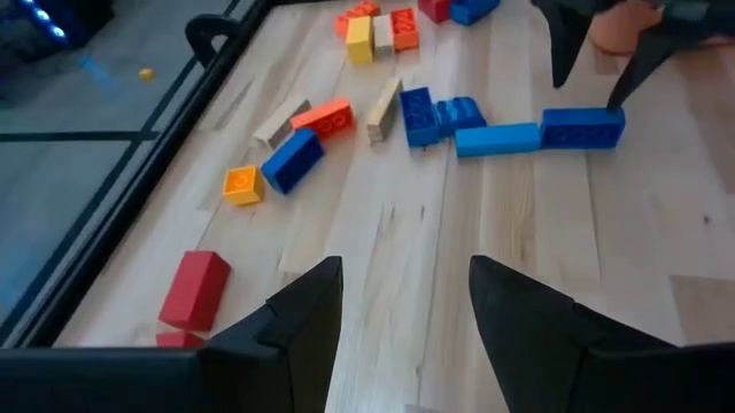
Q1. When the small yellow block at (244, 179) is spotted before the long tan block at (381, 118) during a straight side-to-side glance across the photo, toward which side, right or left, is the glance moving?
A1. Right

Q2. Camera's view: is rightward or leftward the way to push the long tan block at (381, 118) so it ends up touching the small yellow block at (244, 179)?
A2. Leftward

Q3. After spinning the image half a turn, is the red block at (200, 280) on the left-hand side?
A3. No

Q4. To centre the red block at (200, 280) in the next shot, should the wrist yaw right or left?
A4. Left

